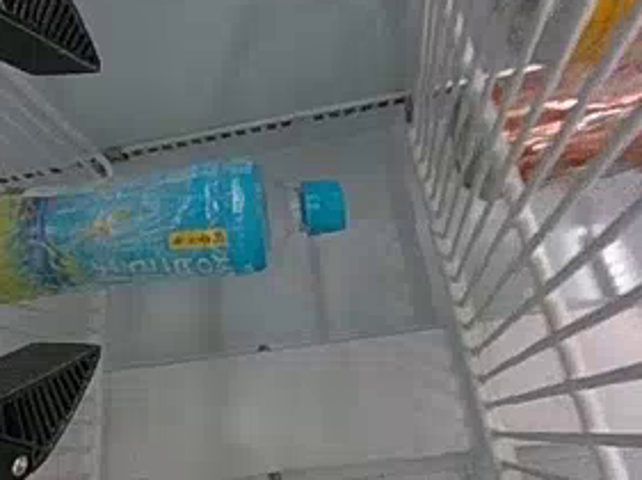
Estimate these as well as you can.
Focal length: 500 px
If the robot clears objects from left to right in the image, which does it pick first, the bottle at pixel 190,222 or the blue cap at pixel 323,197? The bottle
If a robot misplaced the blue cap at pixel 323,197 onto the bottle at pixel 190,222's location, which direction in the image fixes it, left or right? Right
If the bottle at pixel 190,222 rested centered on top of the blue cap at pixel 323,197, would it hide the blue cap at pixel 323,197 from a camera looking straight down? Yes
